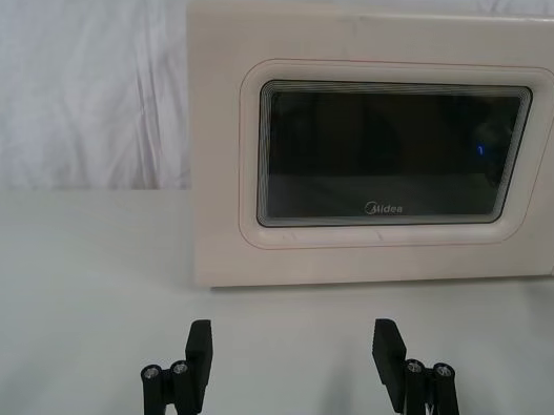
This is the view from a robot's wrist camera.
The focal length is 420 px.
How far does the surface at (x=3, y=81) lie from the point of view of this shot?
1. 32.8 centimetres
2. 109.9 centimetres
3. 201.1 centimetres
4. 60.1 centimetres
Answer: 4
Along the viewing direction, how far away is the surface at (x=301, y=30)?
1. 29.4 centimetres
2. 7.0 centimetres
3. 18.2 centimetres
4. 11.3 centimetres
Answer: 1
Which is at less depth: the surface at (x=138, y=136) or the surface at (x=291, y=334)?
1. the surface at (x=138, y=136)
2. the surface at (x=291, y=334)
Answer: 2
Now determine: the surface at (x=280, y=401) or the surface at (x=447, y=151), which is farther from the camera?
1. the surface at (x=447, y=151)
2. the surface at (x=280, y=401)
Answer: 1
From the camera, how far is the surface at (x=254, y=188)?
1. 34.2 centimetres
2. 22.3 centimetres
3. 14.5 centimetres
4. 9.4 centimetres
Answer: 1
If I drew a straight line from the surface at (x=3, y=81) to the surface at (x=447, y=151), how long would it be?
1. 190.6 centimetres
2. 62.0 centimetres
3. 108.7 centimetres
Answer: 2
